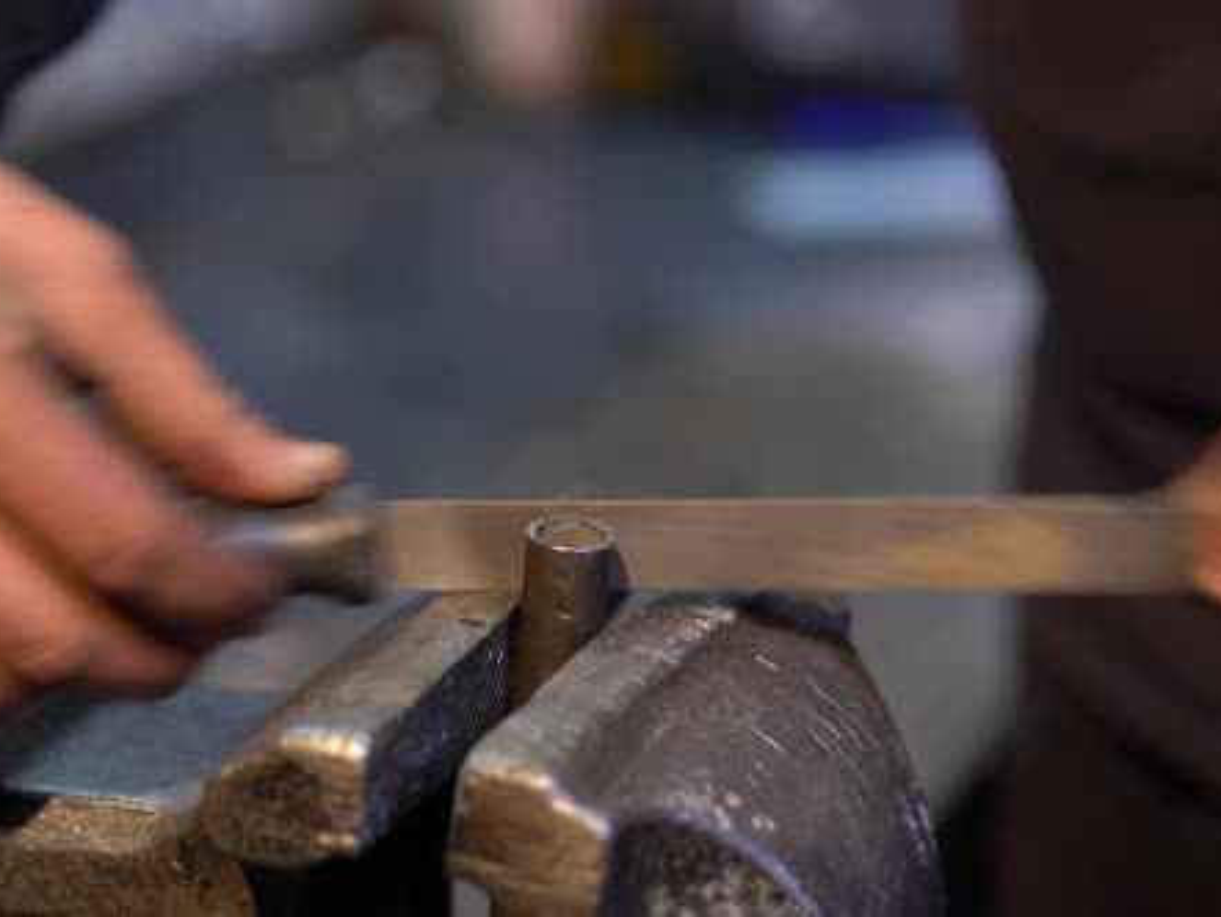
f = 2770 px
How far away from the viewer does the metal pipe sit? A rough figure will do. Tell me briefly.
Roughly 26 inches from the viewpoint.
What depth does the camera see point x=722, y=628 at? A rough figure will do. Tell me briefly.
Around 26 inches.
what depth is point x=4, y=622 at
A rough figure will do. Tell me briefly.
Estimated at 24 inches.
From this vantage point, how far off is point x=67, y=465? A rough figure will do. Tell me briefly.
Approximately 24 inches.
Along the viewing direction, how far away is point x=53, y=727? A rough figure will do. Answer in a sentence.
Its depth is about 27 inches.
